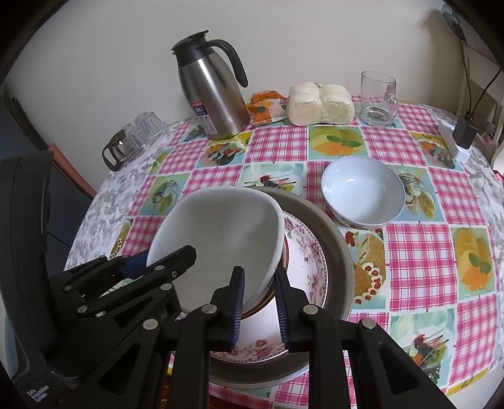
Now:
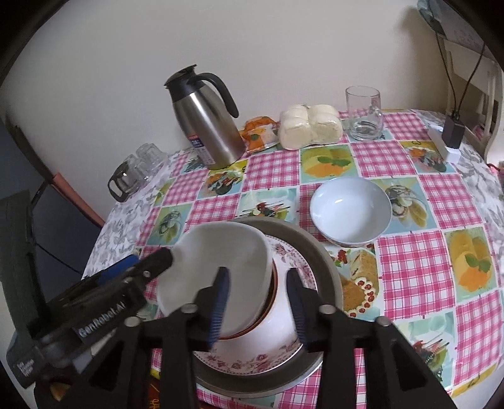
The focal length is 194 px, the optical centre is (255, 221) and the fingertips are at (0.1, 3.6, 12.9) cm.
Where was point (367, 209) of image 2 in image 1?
[379, 191]
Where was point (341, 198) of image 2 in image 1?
[353, 177]
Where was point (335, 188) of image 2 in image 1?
[346, 166]
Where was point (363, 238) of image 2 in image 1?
[374, 221]
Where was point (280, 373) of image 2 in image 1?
[282, 362]
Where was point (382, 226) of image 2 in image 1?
[393, 211]
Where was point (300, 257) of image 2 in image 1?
[309, 234]
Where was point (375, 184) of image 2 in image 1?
[388, 167]
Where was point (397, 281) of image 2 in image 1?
[404, 270]
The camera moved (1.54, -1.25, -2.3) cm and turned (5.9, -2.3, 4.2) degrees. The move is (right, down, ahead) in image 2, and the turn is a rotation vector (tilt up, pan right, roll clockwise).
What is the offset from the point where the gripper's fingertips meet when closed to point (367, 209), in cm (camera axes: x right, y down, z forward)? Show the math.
Same point in image 1: (379, 191)
Lens distortion: too large to triangulate
Depth by eye ~ 25.6 cm
Right of the camera ~ 16.8 cm
Down from the camera ~ -1.9 cm
From the fingertips = (right, down, depth) - fingertips = (16.8, -1.9, 25.6) - (0.1, 3.6, 12.9) = (16.7, -5.5, 12.7) cm
Between the fingers? no
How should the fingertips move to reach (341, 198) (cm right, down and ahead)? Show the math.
Same point in image 1: (353, 177)
Lens distortion: too large to triangulate
Depth by eye ~ 27.3 cm
Right of the camera ~ 13.1 cm
Down from the camera ~ -3.6 cm
From the fingertips = (right, down, depth) - fingertips = (13.1, -3.6, 27.3) - (0.1, 3.6, 12.9) = (13.0, -7.2, 14.4) cm
Between the fingers? no
